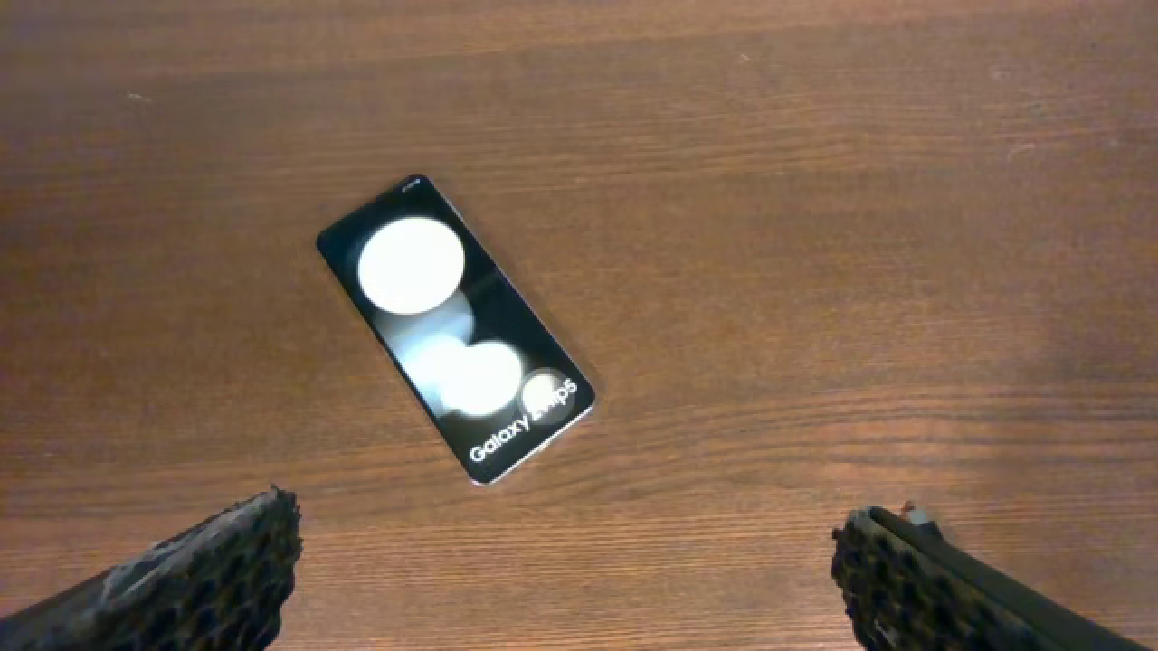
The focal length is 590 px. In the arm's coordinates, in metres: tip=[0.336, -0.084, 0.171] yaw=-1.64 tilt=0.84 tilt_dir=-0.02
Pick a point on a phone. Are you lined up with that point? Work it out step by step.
Phone: at (503, 391)
Where the gripper would land if it went straight down: (599, 553)
Gap right in the picture ~ -0.045 m
Gap up in the picture ~ 0.073 m
Picture right, in the arm's axes = (cos(yaw), sin(yaw)) = (cos(-1.64), sin(-1.64)) = (-0.069, -0.998)
Picture up, in the arm's axes = (-sin(yaw), cos(yaw)) = (0.998, -0.069)
Move = gap right * picture right + gap up * picture up = -0.045 * (-0.069, -0.998) + 0.073 * (0.998, -0.069) = (0.076, 0.040) m
New position = tip + move = (0.336, -0.084) + (0.076, 0.040) = (0.412, -0.044) m
Distance to move = sqrt(0.076**2 + 0.040**2) = 0.086 m
Lined up (within 0.02 m)? 0.086 >= 0.02, so no
